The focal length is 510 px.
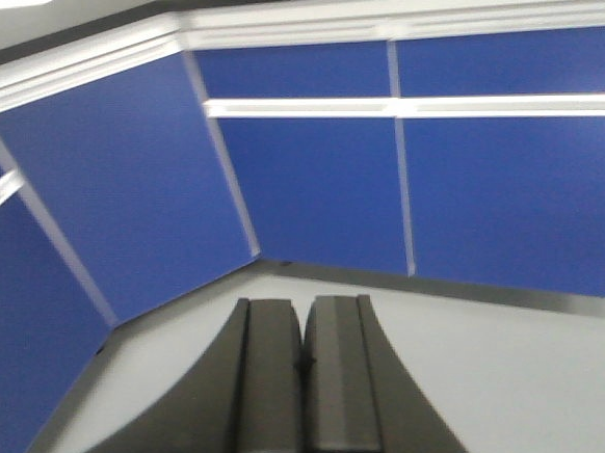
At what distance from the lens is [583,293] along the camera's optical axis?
108.8 cm

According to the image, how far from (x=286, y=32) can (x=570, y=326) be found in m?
0.850

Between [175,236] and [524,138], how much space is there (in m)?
0.754

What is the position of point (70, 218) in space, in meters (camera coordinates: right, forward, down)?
(-0.468, 1.036, -0.016)

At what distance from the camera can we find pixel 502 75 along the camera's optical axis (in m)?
0.816

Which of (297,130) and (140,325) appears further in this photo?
(140,325)

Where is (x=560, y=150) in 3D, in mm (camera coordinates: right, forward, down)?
(442, 875, -131)

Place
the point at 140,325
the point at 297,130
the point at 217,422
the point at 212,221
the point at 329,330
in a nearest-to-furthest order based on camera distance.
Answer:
the point at 217,422 → the point at 329,330 → the point at 297,130 → the point at 212,221 → the point at 140,325

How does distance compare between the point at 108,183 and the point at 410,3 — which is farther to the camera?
the point at 108,183

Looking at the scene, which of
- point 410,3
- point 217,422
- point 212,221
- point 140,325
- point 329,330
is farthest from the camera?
point 140,325

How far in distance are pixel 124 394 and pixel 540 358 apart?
2.961ft

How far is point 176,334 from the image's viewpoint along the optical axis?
50.42 inches

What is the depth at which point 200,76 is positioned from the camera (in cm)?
99.1

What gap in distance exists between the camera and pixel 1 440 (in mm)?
964

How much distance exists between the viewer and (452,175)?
3.202 ft

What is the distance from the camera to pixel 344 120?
0.962 m

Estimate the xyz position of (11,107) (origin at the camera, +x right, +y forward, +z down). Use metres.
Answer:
(-0.503, 0.881, -0.207)

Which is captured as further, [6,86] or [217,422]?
[6,86]

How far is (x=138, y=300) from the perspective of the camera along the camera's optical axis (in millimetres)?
1222

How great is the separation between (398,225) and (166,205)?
0.507 metres

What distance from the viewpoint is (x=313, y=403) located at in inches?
3.32

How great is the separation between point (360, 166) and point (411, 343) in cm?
41.7

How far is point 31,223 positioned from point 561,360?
1085 mm
